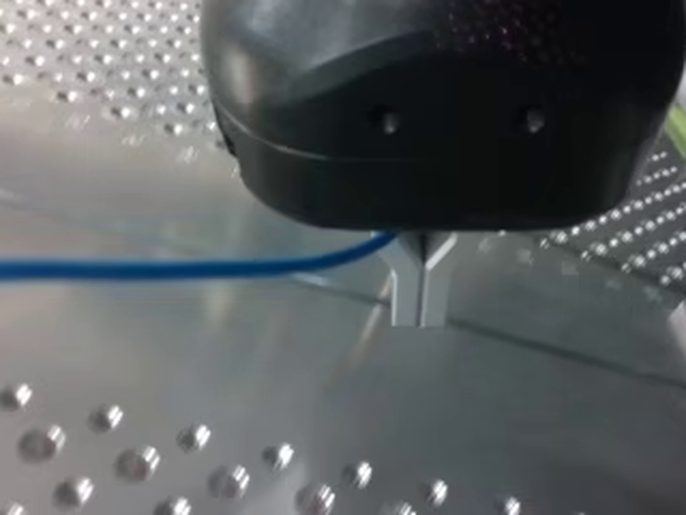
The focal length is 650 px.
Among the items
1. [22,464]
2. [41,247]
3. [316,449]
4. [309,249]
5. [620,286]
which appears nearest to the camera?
[22,464]

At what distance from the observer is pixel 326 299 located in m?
0.207

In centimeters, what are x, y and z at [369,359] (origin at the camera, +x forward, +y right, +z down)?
(19.1, 0.8, 3.0)

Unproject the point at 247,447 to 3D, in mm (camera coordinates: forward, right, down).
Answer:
(155, -23, 45)

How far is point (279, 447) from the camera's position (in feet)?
0.517

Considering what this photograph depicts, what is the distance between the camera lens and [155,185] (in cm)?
22.6

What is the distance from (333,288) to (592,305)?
11.0 centimetres

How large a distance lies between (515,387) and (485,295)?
4.4cm

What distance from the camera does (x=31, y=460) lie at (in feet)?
0.450

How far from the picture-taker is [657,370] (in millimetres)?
232

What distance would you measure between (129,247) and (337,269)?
0.217 ft

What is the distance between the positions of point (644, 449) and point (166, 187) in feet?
0.582

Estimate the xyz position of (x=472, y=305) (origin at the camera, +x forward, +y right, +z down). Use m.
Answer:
(0.228, 0.046, 0.017)

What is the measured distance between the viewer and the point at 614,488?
0.590 ft

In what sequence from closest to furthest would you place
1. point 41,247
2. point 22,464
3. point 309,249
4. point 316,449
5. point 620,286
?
point 22,464
point 316,449
point 41,247
point 309,249
point 620,286

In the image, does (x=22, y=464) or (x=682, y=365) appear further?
(x=682, y=365)

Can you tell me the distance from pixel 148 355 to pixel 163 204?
67 millimetres

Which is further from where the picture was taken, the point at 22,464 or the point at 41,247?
the point at 41,247

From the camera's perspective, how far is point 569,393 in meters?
0.206

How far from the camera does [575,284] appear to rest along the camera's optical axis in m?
0.262

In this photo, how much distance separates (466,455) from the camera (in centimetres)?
17.3

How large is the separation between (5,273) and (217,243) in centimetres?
6.1

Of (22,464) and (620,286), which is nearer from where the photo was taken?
(22,464)
